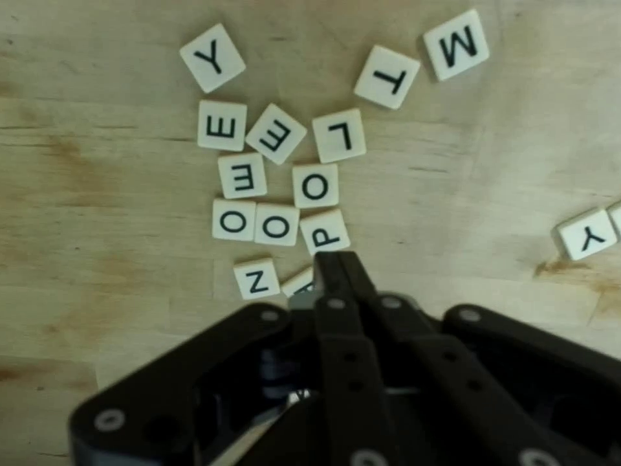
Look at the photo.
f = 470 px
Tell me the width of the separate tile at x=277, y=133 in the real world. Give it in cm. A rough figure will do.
2cm
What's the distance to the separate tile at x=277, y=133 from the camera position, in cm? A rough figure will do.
19cm
